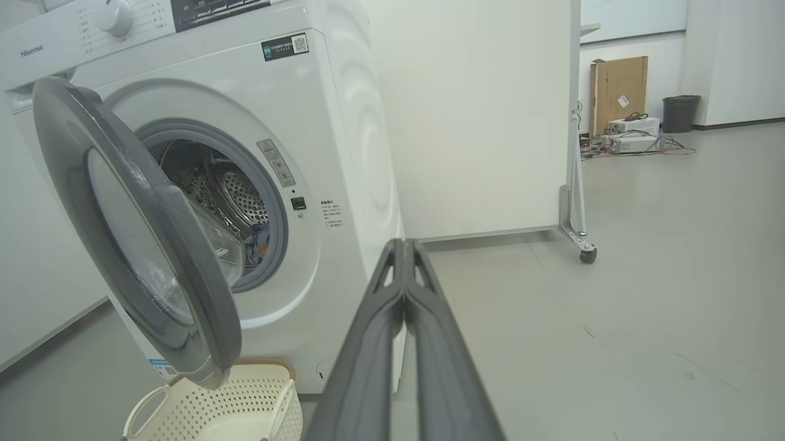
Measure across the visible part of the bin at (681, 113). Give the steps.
Physical span ≈ 29.1 cm
Endpoints: (663, 112), (695, 115)
Span in the image = √((695 − 663)² + (115 − 112)²) = 32 px
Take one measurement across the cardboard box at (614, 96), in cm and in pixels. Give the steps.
Physical span ≈ 51.9 cm
Endpoints: (589, 96), (645, 97)
Span in the image = √((645 − 589)² + (97 − 96)²) = 56 px
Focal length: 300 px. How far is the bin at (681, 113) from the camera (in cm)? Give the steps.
Distance = focal length × physical span ÷ span in the image = 300 × 29.1 ÷ 32 = 272.8 cm
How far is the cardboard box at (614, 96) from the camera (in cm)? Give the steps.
Distance = focal length × physical span ÷ span in the image = 300 × 51.9 ÷ 56 = 278.0 cm
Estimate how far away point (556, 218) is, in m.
1.116
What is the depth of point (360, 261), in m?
0.516
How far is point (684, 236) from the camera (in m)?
1.046
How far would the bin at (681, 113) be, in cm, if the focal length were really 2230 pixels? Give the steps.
Distance = focal length × physical span ÷ span in the image = 2230 × 29.1 ÷ 32 = 2027.9 cm
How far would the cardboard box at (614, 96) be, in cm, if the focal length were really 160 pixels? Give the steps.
Distance = focal length × physical span ÷ span in the image = 160 × 51.9 ÷ 56 = 148.3 cm
